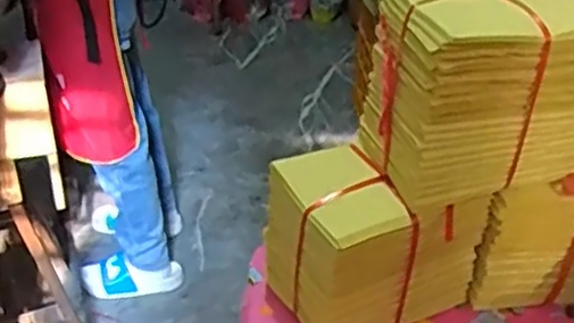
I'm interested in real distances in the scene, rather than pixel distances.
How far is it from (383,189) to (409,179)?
5.1cm

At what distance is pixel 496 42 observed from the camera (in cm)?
56.9

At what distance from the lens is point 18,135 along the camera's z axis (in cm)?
154.4

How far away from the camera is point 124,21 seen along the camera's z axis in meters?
1.57

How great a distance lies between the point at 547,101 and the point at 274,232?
0.28 m

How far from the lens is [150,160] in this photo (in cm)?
172.9

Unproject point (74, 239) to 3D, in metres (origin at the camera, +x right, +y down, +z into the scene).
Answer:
(-0.557, 0.204, 2.038)

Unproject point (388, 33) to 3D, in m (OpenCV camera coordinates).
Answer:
(0.084, -0.106, 0.636)

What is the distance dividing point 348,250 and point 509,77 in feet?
0.61

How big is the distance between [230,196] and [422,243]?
141.4cm

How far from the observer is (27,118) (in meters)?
1.52

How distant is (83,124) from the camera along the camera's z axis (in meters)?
1.63

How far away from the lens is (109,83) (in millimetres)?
1566

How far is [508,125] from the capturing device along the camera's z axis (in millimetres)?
617

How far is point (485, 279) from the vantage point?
28.02 inches

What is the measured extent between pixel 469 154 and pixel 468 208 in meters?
0.06

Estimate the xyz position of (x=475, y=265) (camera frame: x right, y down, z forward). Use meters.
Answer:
(0.175, 0.096, 0.715)
